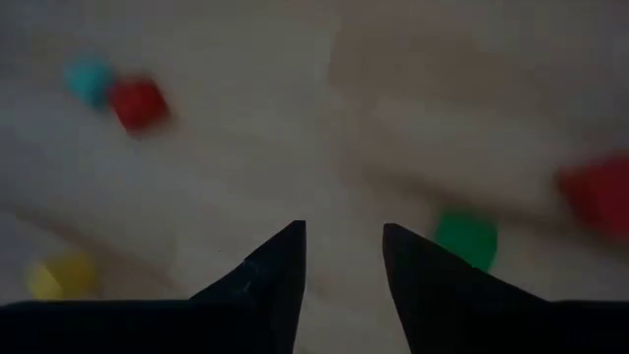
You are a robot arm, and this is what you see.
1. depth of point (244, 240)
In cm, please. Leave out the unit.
23.6
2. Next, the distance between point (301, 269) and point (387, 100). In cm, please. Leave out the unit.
14.0
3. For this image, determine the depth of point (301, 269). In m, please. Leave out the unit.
0.091
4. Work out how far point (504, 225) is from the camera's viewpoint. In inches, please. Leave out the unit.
7.3
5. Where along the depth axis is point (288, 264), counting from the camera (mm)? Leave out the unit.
74
